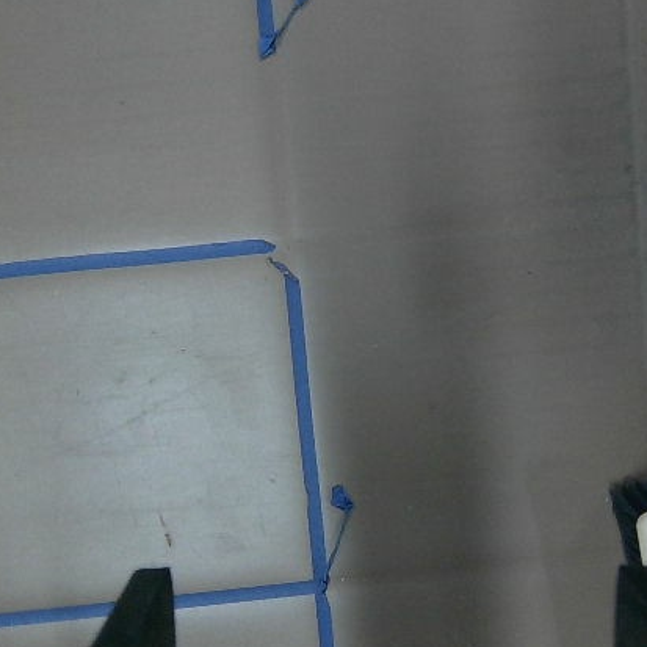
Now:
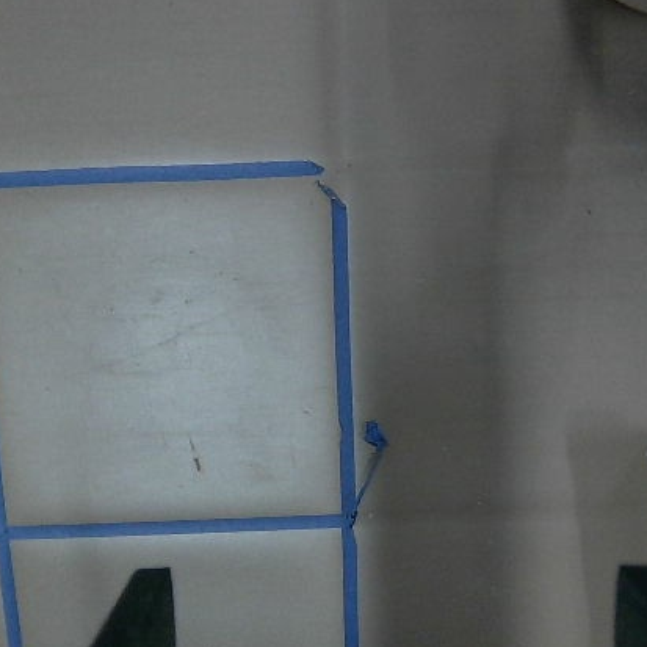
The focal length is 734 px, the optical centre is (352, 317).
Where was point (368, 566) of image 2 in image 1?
[344, 630]
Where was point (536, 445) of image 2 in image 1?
[498, 499]
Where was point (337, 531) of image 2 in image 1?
[310, 598]
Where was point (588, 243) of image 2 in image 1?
[531, 301]
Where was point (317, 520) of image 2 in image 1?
[290, 588]
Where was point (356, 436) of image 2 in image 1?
[323, 501]
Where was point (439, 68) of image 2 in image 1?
[378, 147]
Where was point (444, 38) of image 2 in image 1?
[380, 119]
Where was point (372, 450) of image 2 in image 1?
[339, 514]
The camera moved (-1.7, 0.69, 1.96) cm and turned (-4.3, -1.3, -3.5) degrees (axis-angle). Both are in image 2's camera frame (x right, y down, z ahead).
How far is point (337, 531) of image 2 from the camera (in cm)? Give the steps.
Same point in image 1: (310, 598)
Lens distortion: small
Without the rotation = (310, 598) rotated by (4.3, 1.3, 3.5) degrees = (313, 534)
Shift in x = 313 - 337 = -24 px
Pixels from centre = 313 - 352 = -39 px
Depth = (focal length * move right - pixels from centre * move ahead) / shift = (734 * (-1.7) - (-39) * 1.96) / (-24) = (-1247.8 - (-76.44)) / (-24) = -1171.36 / (-24) = 48.8 cm
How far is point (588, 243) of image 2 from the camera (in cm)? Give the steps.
Same point in image 1: (531, 301)
Lens distortion: small
Without the rotation = (531, 301) rotated by (4.3, 1.3, 3.5) degrees = (552, 257)
Shift in x = 552 - 588 = -36 px
Pixels from centre = 552 - 352 = 200 px
Depth = (focal length * move right - pixels from centre * move ahead) / shift = (734 * (-1.7) - 200 * 1.96) / (-36) = (-1247.8 - 392) / (-36) = -1639.8 / (-36) = 45.5 cm
